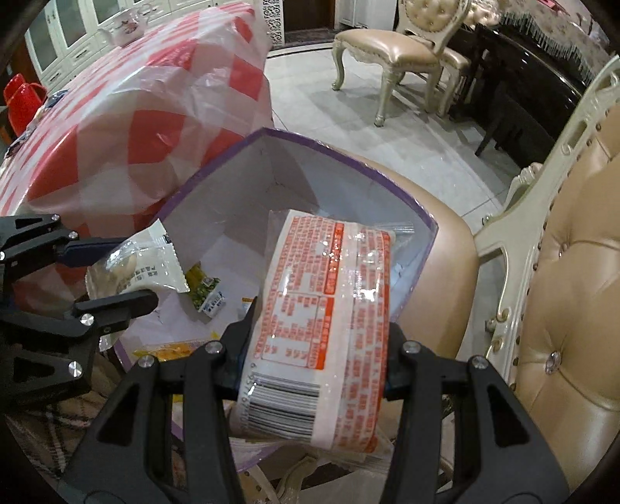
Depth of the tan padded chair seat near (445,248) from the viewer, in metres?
0.339 m
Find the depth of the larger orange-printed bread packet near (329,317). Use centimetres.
7.5 cm
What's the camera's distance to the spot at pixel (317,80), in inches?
58.3 in
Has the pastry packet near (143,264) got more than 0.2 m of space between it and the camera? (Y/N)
N
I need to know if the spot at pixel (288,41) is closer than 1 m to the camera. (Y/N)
N
